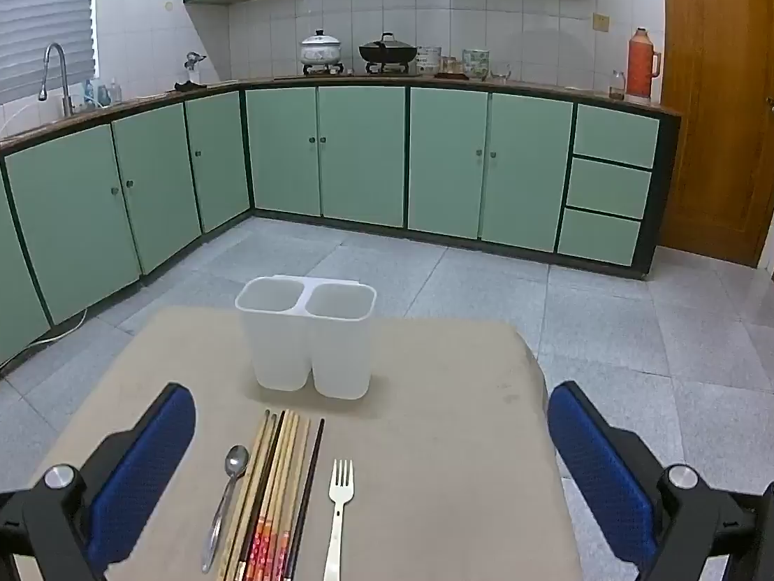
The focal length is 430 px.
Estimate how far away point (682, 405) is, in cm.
105.3
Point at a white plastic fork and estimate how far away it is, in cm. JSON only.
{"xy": [341, 491], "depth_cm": 38.0}
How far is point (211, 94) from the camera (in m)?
1.924
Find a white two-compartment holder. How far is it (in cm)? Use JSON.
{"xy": [302, 324], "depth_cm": 45.0}
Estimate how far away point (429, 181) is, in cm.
195.5
